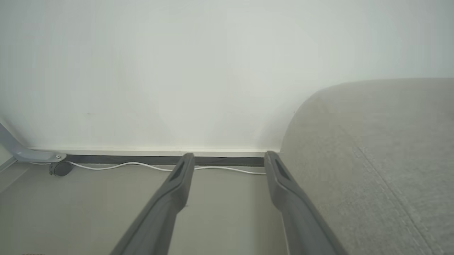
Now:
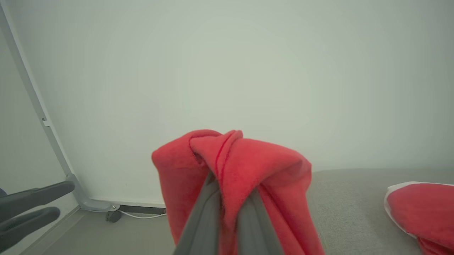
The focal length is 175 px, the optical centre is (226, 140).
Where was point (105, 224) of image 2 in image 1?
[50, 178]
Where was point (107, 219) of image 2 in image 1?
[51, 173]
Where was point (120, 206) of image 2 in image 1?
[67, 155]
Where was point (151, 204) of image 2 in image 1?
[108, 152]
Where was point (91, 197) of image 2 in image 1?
[31, 146]
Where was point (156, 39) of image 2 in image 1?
out of view
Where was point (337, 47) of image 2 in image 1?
out of view
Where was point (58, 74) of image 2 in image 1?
out of view
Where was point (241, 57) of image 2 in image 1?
out of view
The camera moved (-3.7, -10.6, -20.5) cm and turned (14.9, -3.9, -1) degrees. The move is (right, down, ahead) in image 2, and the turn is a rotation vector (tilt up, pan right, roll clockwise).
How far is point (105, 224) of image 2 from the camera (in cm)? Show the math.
In image 1: (50, 178)
Lens distortion: too large to triangulate
Estimated depth ≈ 83.3 cm
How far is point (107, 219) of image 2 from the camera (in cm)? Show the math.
In image 1: (51, 173)
Lens distortion: too large to triangulate
Estimated depth ≈ 82.3 cm
